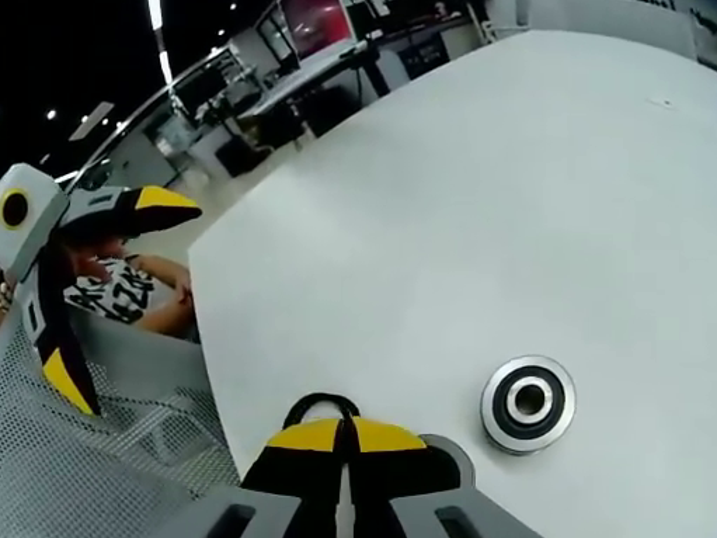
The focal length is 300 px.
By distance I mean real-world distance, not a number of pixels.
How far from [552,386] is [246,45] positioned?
19.794 ft

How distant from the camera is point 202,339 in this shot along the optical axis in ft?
0.813

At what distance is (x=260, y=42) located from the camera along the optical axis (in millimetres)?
4032

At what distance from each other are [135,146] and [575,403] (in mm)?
5946

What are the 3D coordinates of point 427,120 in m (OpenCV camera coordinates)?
(0.093, -0.197, 0.352)

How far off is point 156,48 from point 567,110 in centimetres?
517.5

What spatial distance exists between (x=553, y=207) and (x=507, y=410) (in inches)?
5.76

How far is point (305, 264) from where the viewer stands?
25.0 cm

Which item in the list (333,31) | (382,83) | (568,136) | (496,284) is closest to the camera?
(496,284)

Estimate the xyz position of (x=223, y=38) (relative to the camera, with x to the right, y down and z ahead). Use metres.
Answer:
(-2.354, -4.149, 3.705)

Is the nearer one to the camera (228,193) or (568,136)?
(568,136)

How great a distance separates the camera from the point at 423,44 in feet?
5.232

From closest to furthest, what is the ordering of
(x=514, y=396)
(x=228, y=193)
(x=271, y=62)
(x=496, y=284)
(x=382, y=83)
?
(x=514, y=396) < (x=496, y=284) < (x=382, y=83) < (x=228, y=193) < (x=271, y=62)

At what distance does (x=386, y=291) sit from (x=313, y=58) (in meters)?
0.689

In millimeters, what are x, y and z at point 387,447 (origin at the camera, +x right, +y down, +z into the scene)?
(9, 53, 77)

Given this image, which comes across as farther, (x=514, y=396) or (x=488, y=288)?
(x=488, y=288)

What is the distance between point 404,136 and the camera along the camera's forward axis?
340 millimetres

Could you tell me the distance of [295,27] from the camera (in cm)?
57.6

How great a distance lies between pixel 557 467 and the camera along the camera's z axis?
0.273 feet

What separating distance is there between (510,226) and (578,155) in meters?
0.114

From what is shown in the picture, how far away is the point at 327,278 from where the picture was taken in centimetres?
22.6

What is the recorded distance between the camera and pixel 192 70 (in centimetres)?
382.3

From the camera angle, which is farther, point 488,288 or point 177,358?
point 177,358
